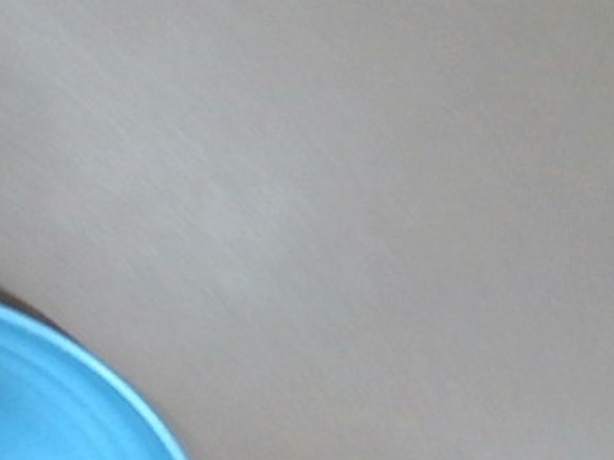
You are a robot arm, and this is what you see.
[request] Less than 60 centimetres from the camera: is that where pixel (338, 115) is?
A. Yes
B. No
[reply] A.
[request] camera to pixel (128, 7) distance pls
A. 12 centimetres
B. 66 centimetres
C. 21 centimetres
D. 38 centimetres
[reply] C.
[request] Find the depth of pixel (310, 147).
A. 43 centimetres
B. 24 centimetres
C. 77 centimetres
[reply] B.
